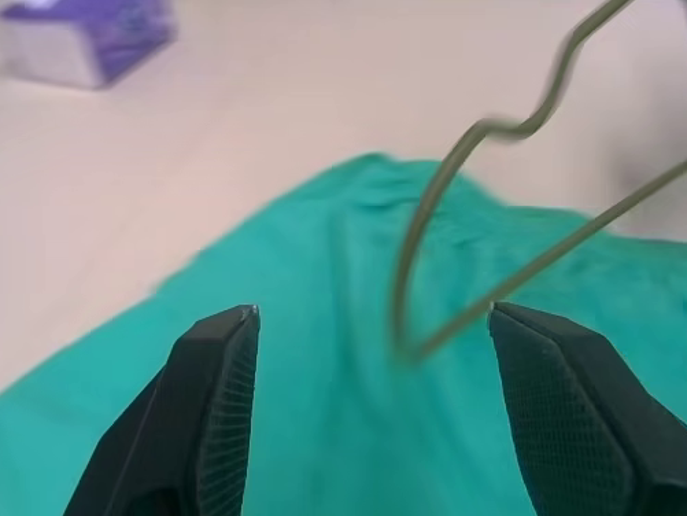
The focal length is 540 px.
Does the spot at 564,437 or the spot at 438,472 sit farther from the camera? The spot at 438,472.
Does the spot at 104,464 or the spot at 70,81 sit farther from the camera? The spot at 70,81.
Does the spot at 25,37 or the spot at 580,364 sit farther from the camera? The spot at 25,37.
i need the depth for the spot at 71,92 0.439m.
what's the real distance the spot at 70,81 to the spot at 104,464 0.465m.
Calculate the distance from the spot at 580,364 to the spot at 438,472. 0.145m.
